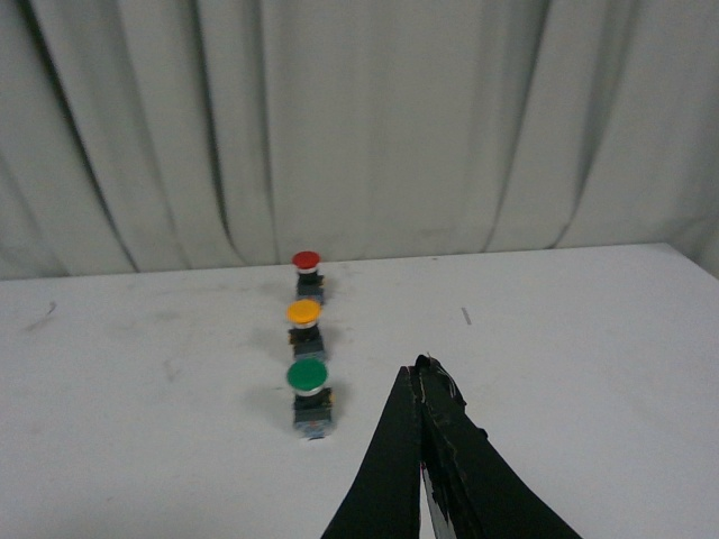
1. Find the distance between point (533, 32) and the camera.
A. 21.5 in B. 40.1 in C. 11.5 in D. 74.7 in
A
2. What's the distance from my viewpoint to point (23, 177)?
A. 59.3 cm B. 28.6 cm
A
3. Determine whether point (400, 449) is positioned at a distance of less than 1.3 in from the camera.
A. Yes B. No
B
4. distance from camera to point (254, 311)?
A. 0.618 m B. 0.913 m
A
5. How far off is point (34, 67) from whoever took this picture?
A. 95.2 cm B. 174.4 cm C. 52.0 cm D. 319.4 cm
C
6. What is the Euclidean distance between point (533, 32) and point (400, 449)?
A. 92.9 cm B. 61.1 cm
B
